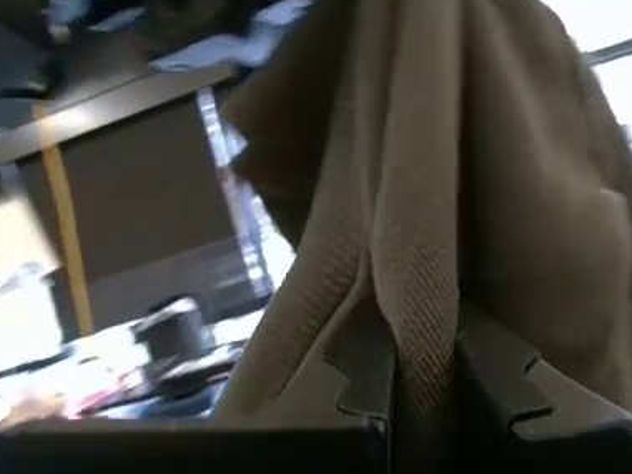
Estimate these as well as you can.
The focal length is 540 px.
<question>In this picture, how far from the camera is pixel 155,163 (metres)?</question>
<answer>3.09 m</answer>
<question>What depth would a depth sensor at the camera report for pixel 222,240 (metres)?</question>
<answer>2.98 m</answer>
<question>What's the range from the camera to pixel 205,162 (metres)?</question>
<answer>3.05 m</answer>
<question>Can you see whether pixel 185,217 or pixel 483,261 is farther from the camera?</question>
<answer>pixel 185,217</answer>
<question>What is the distance between the camera and pixel 140,220 (metres)?</question>
<answer>3.06 m</answer>
